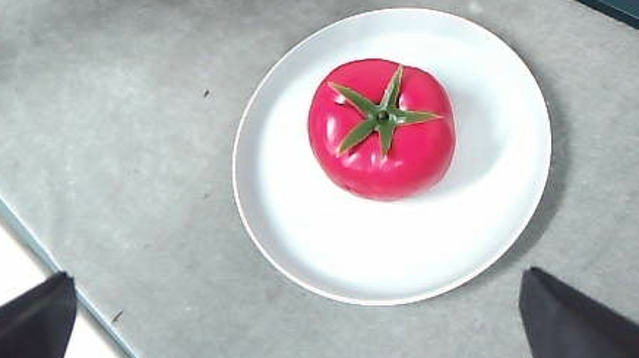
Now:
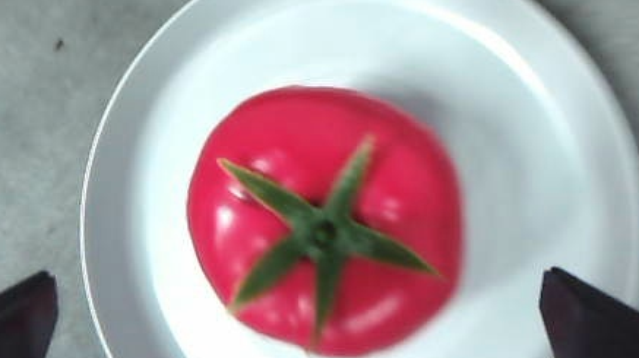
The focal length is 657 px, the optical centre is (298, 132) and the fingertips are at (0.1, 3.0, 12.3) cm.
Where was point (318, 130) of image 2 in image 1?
[376, 70]
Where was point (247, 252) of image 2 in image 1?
[344, 132]
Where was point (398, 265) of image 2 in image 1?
[422, 123]
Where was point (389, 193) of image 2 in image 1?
[413, 95]
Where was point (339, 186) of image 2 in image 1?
[388, 92]
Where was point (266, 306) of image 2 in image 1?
[354, 159]
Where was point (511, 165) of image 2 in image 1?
[481, 114]
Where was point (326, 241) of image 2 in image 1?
[384, 121]
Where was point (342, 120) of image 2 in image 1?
[387, 66]
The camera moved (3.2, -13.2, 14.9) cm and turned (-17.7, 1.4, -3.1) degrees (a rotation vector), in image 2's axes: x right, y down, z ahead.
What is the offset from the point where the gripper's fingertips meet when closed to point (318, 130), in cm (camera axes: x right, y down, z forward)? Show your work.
Match in image 1: (376, 70)
Lens distortion: small
With the camera's turn undone = (376, 70) rotated by (17.7, -1.4, 3.1) degrees = (375, -143)
Shift in y = -143 - 130 = -273 px
Pixels from centre = -143 - 132 = -275 px
Depth = (focal length * move down - pixels from centre * move ahead) / shift = (657 * (-13.2) - (-275) * 14.9) / (-273) = (-8672.4 - (-4097.5)) / (-273) = -4574.9 / (-273) = 16.8 cm
Right of the camera = (x - centre x) * depth / focal length = (318 - 298) * 16.8 / 657 = 0.5 cm
Down from the camera = (y - centre y) * depth / focal length = (130 - 132) * 16.8 / 657 = -0.1 cm
From the fingertips = (right, down, depth) - fingertips = (0.5, -0.1, 16.8) - (0.1, 3.0, 12.3) = (0.4, -3.1, 4.5) cm
If I closed now, would that point be between the fingertips? no
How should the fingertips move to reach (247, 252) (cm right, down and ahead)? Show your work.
Match in image 1: (344, 132)
Lens distortion: small
With the camera's turn undone = (344, 132) rotated by (17.7, -1.4, 3.1) degrees = (335, -75)
Shift in y = -75 - 252 = -327 px
Pixels from centre = -75 - 132 = -207 px
Depth = (focal length * move down - pixels from centre * move ahead) / shift = (657 * (-13.2) - (-207) * 14.9) / (-327) = (-8672.4 - (-3084.3)) / (-327) = -5588.1 / (-327) = 17.1 cm
Right of the camera = (x - centre x) * depth / focal length = (247 - 298) * 17.1 / 657 = -1.3 cm
Down from the camera = (y - centre y) * depth / focal length = (252 - 132) * 17.1 / 657 = 3.1 cm
From the fingertips = (right, down, depth) - fingertips = (-1.3, 3.1, 17.1) - (0.1, 3.0, 12.3) = (-1.4, 0.1, 4.8) cm
If I closed now, would that point be between the fingertips? no
